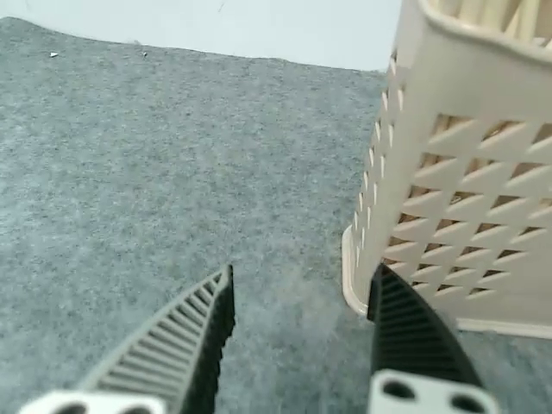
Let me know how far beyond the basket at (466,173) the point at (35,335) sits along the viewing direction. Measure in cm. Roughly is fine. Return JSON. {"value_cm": 5}
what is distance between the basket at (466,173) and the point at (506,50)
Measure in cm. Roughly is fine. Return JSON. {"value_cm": 5}
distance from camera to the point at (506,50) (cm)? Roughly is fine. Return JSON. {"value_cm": 12}
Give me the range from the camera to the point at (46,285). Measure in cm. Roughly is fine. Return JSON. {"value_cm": 23}
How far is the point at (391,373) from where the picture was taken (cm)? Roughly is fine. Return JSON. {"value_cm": 8}
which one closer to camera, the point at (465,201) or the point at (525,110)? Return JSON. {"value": "point at (525,110)"}
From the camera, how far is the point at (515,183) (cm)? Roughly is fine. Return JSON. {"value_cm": 15}
